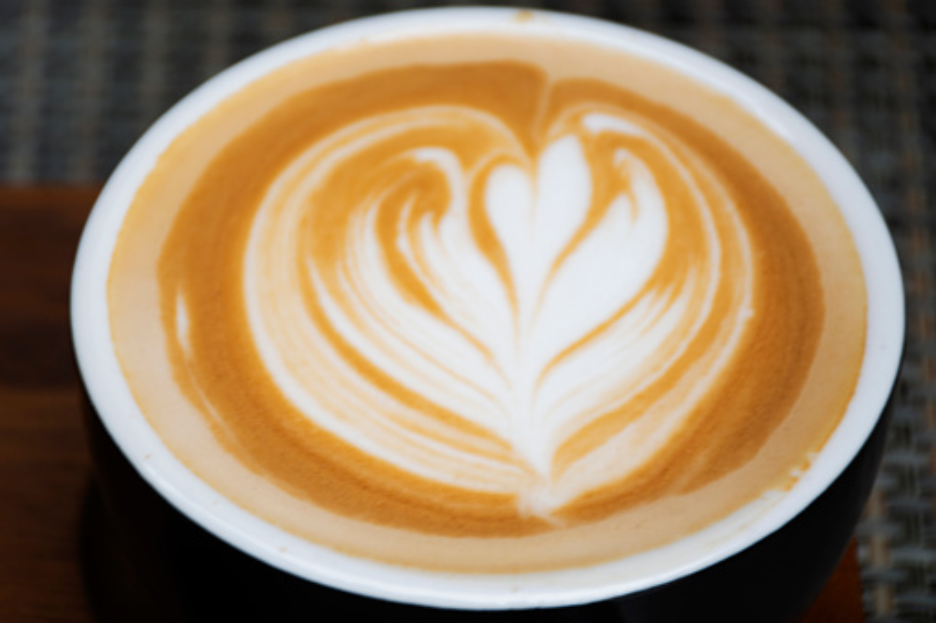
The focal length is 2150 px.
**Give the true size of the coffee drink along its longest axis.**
about 90 millimeters

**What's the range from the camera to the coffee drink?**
about 258 millimeters

